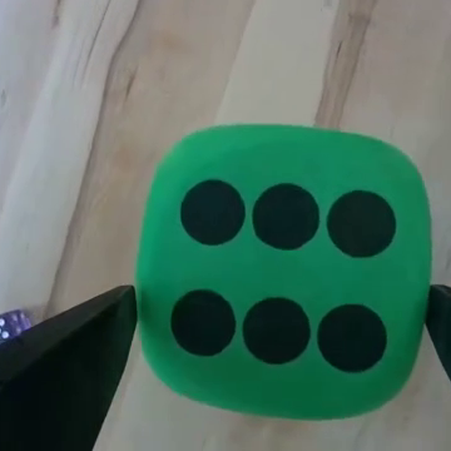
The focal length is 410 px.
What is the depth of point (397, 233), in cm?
10.0
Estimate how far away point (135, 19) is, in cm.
19.4
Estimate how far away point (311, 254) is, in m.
0.102
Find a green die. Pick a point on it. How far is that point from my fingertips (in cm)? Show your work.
Where the fingertips would meet: at (282, 300), depth ≈ 11.0 cm
Green die: at (285, 267), depth ≈ 10.2 cm
Forward = object depth - fingertip depth = 10.2 - 11.0 = -0.8 cm
Right of the fingertips ≈ 0.0 cm
Down from the fingertips ≈ -0.9 cm
Straight-line distance = √(forward² + right² + down²) = √((-0.8)² + 0.0² + (-0.9)²) = 1.2 cm
